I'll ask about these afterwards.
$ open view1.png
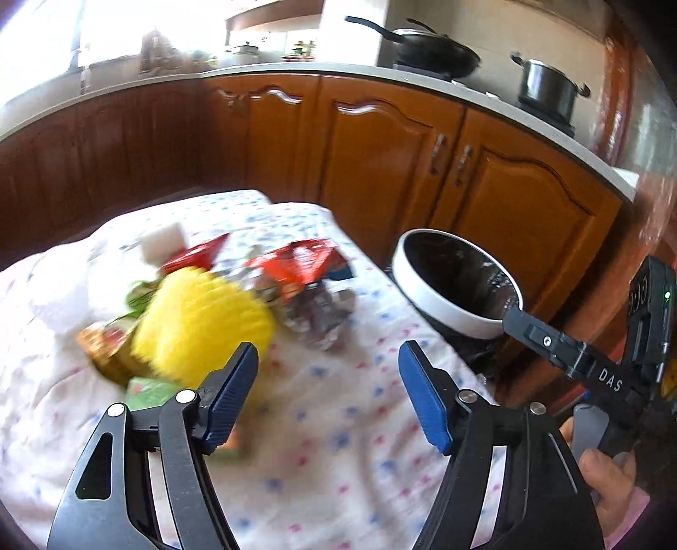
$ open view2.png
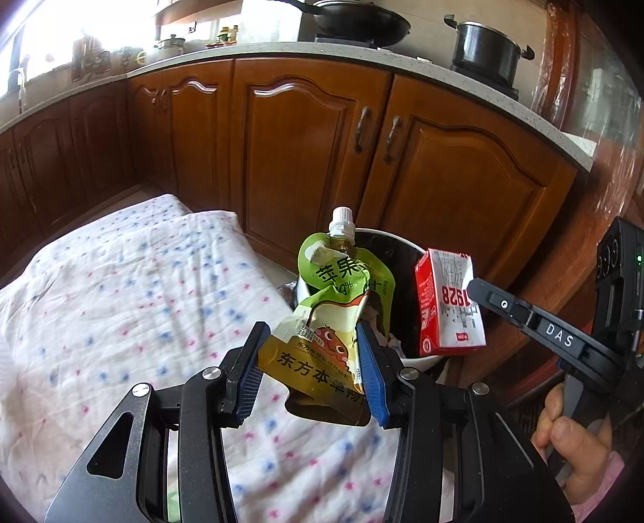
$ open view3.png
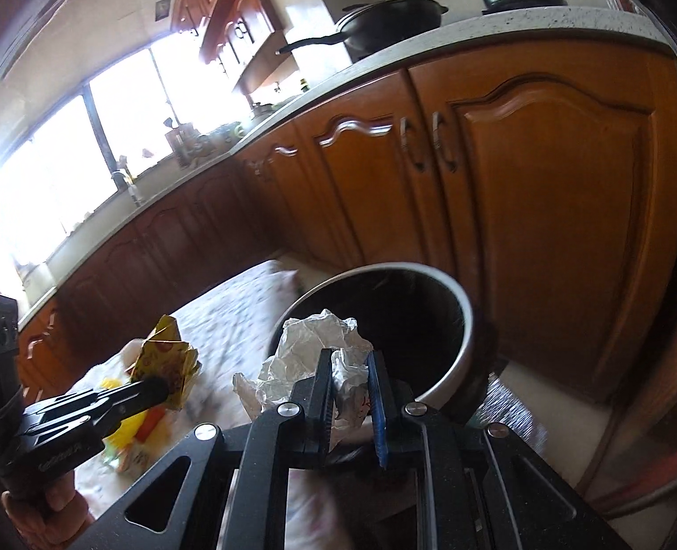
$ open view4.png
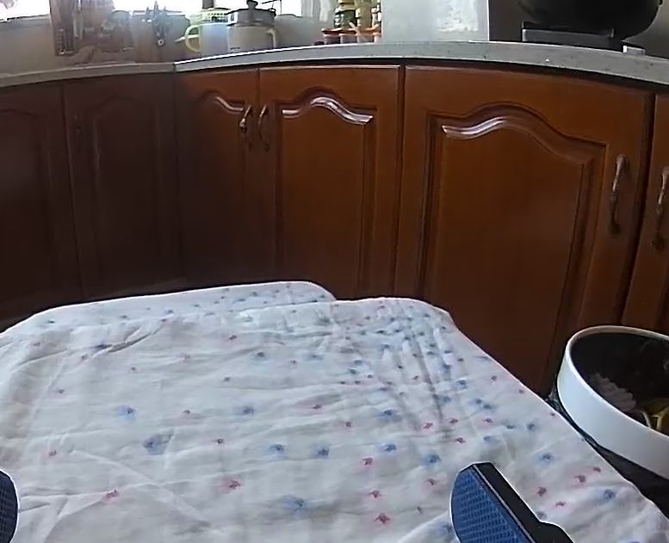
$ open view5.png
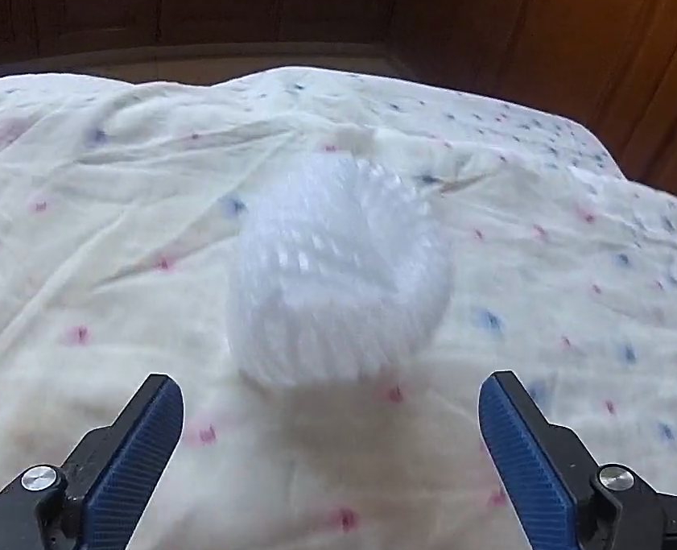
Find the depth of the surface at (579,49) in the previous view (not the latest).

About 25.9in from the camera.

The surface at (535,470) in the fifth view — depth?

Depth: 3.3in.

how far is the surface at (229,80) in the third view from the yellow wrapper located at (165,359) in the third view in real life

Estimated: 81.1in.

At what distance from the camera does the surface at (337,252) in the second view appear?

5.8in.

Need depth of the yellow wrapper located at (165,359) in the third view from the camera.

6.3in from the camera.

